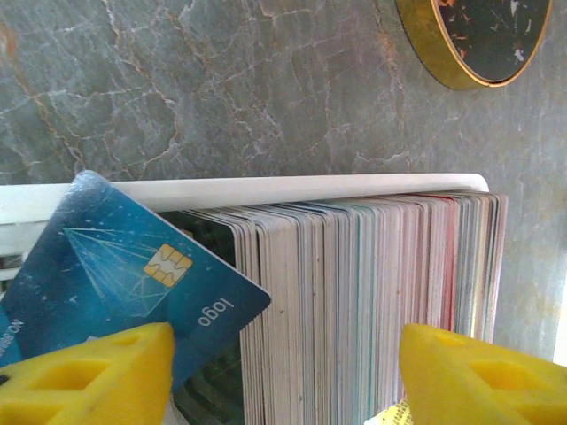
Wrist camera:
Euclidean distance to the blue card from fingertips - 4.9 cm
